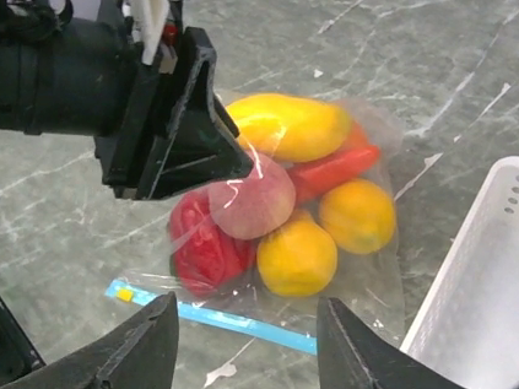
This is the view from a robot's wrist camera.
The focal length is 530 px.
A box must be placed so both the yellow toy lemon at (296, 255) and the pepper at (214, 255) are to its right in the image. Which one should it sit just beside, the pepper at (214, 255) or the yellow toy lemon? The pepper
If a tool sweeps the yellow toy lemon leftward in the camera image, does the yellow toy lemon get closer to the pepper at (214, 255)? Yes
